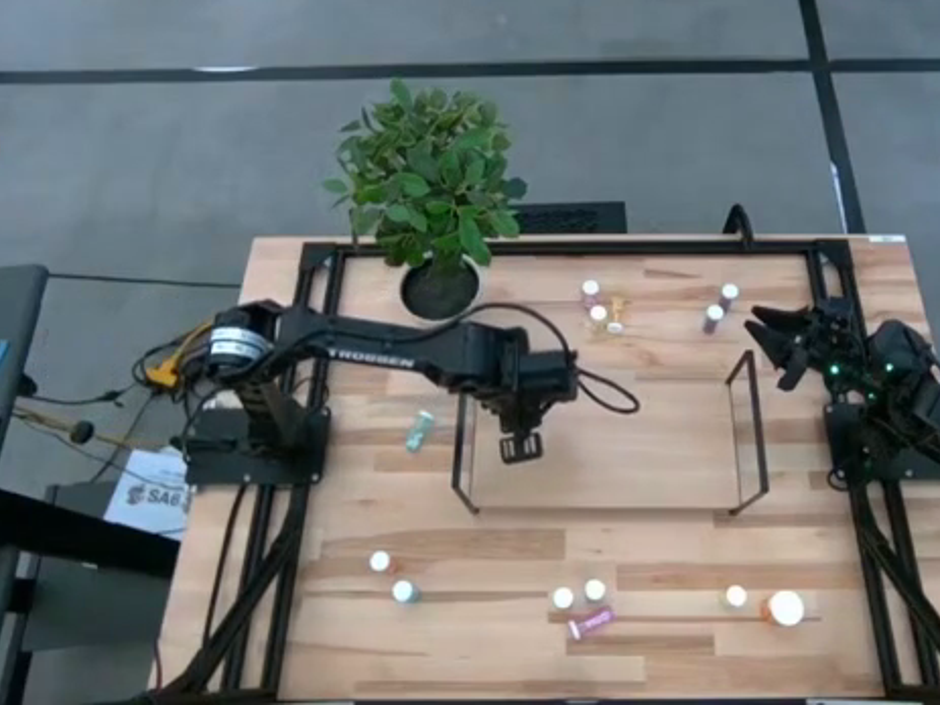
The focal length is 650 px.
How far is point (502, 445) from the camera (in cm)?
86.6
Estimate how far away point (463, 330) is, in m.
0.726
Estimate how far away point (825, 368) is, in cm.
89.2
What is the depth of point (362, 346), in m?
0.679
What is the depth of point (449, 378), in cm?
72.3
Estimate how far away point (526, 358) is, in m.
0.764
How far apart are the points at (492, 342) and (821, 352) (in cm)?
45.9
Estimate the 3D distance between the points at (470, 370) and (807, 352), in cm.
44.3
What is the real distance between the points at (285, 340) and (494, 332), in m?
0.221
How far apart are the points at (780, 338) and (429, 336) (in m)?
0.475
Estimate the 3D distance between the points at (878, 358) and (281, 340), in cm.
70.1
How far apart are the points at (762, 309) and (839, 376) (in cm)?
14.4
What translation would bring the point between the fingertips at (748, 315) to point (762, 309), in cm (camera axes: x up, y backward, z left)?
0.9, -1.0, -2.4
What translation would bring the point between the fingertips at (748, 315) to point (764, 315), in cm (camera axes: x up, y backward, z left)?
0.1, -1.4, -2.8
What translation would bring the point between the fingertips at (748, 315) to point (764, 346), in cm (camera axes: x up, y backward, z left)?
-4.4, 3.2, -1.4
